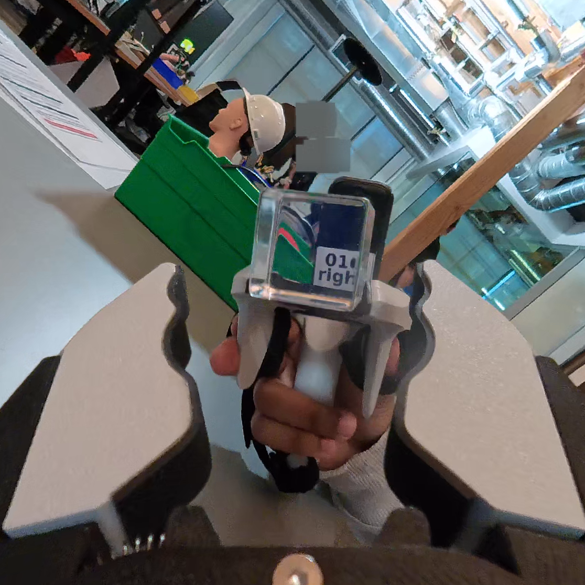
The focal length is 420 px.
### What is the true 3D distance from pixel (180, 415) to pixel (550, 22)? Answer in cm. Round it. Reply in plain English.
325 cm or so.

### What is the true 3D distance from pixel (459, 142) to pixel (544, 62)? Answer in cm. Round it. Reply in plain English.
220 cm or so.

### What is the true 3D distance from pixel (471, 144) to pixel (399, 281)? Answer in cm. Round it. Reply in plain English.
196 cm or so.

### Figure out whether pixel (550, 22) or pixel (471, 144) is nearer the camera. Reply in plain English.
Pixel (550, 22) is nearer.

